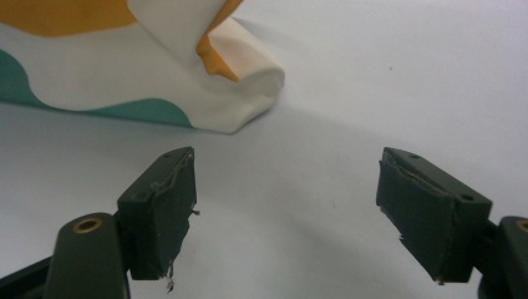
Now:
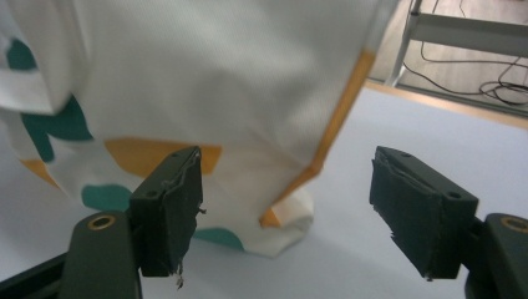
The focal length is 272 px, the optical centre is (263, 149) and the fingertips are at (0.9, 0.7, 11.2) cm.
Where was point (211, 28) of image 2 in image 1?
out of view
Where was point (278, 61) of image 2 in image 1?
out of view
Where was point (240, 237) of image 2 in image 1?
[184, 108]
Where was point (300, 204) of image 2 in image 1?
[264, 58]
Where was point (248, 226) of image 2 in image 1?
[192, 90]
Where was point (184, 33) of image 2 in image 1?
out of view
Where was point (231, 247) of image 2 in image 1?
[172, 125]
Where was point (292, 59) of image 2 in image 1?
out of view
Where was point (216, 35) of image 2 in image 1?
out of view
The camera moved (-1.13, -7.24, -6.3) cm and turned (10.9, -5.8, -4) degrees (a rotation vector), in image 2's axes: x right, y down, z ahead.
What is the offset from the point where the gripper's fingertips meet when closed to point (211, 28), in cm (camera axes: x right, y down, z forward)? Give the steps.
Match in image 1: out of view, so can't triangulate
Depth by eye ≈ 12.6 cm
Right of the camera = (x - centre x) · depth / focal length = (211 - 263) · 12.6 / 272 = -2.4 cm
Down from the camera = (y - centre y) · depth / focal length = (28 - 149) · 12.6 / 272 = -5.6 cm
Offset = (right, down, depth) - fingertips = (-2.4, -5.6, 12.6) - (0.9, 0.7, 11.2) = (-3.3, -6.3, 1.4) cm
Between the fingers? no
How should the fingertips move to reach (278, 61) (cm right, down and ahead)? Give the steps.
Match in image 1: out of view, so can't triangulate
Depth by eye ≈ 12.5 cm
Right of the camera = (x - centre x) · depth / focal length = (278 - 263) · 12.5 / 272 = 0.7 cm
Down from the camera = (y - centre y) · depth / focal length = (61 - 149) · 12.5 / 272 = -4.0 cm
Offset = (right, down, depth) - fingertips = (0.7, -4.0, 12.5) - (0.9, 0.7, 11.2) = (-0.2, -4.7, 1.3) cm
Between the fingers? no
